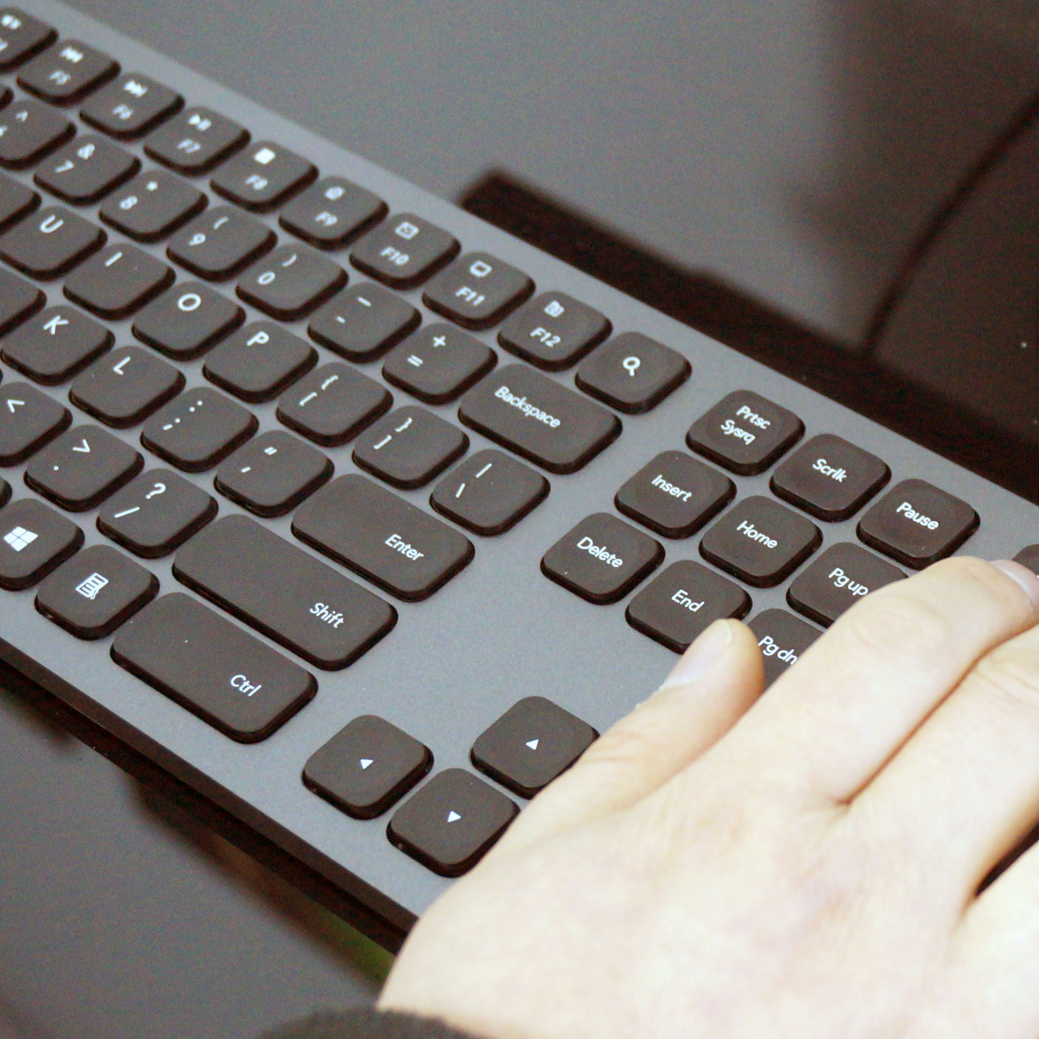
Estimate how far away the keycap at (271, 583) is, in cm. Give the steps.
Endpoints: (193, 537), (369, 647)
Physical size ≈ 3.5 cm
Size in pixels = √((369 - 193)² + (647 - 537)²) = 208 px
Focal length ≈ 2770 px
Depth = focal length × physical size / size in pixels = 2770 × 3.5 / 208 = 46.6 cm
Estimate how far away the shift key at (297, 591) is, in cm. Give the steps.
Endpoints: (192, 537), (370, 647)
Physical size ≈ 3.5 cm
Size in pixels = √((370 - 192)² + (647 - 537)²) = 209 px
Depth = focal length × physical size / size in pixels = 2770 × 3.5 / 209 = 46.4 cm
